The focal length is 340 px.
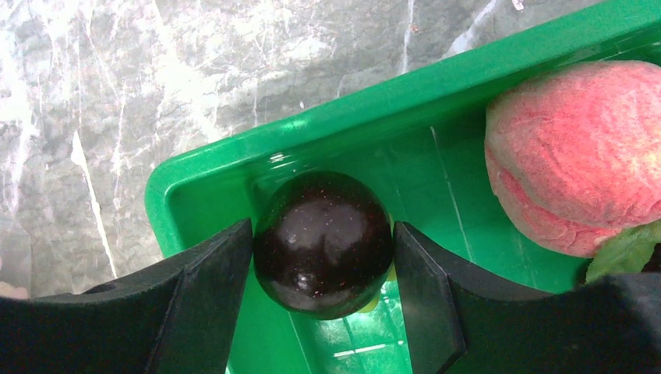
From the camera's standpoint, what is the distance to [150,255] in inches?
8.43

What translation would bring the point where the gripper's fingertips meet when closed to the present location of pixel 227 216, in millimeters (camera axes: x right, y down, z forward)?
(-48, -3, 17)

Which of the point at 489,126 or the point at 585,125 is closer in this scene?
the point at 585,125

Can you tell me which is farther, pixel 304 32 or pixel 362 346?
pixel 362 346

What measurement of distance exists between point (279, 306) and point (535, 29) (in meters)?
0.171

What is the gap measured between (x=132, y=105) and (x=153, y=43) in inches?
1.53

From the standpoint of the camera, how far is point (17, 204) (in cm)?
22.6

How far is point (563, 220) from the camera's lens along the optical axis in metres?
0.115

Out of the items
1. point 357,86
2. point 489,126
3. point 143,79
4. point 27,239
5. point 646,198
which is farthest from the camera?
point 27,239

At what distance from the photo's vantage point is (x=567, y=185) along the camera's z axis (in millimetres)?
102

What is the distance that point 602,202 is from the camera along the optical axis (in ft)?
0.322

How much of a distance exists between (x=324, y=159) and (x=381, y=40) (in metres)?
0.067

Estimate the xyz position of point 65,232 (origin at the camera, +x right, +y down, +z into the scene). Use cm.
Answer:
(-18.1, 3.1, 22.3)

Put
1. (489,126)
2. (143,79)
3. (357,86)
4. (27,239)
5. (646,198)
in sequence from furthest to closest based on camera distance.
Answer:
1. (27,239)
2. (143,79)
3. (357,86)
4. (489,126)
5. (646,198)

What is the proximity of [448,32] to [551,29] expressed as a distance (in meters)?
0.067

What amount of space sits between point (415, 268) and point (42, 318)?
90mm

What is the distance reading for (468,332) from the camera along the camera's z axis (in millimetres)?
66

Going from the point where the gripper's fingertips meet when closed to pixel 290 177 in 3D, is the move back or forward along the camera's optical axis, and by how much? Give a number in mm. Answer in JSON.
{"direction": "forward", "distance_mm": 39}

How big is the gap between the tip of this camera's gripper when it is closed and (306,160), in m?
0.048

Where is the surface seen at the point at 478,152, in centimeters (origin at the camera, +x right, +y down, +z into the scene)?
(7.1, -1.7, 16.9)

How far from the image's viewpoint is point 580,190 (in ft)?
0.329

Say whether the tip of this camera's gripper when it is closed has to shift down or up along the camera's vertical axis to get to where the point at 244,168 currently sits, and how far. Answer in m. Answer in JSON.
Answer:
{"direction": "up", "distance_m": 0.026}

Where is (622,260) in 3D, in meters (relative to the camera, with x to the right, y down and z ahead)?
(0.102, 0.027, 0.119)

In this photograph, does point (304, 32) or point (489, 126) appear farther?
point (304, 32)

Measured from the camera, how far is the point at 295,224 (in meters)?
0.125

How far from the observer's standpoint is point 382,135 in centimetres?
17.1

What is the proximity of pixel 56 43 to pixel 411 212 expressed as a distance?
23.2 cm
